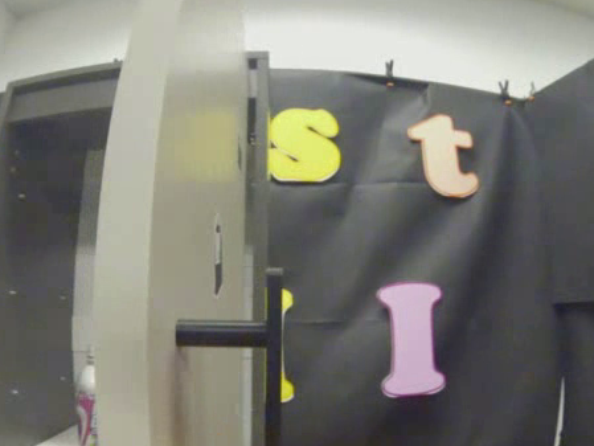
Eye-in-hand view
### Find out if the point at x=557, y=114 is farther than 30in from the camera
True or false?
true

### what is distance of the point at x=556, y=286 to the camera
97.8cm

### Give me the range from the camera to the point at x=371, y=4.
140.2cm

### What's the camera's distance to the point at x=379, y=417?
91.4cm

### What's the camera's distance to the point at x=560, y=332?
94.9cm

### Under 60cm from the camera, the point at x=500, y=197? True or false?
false

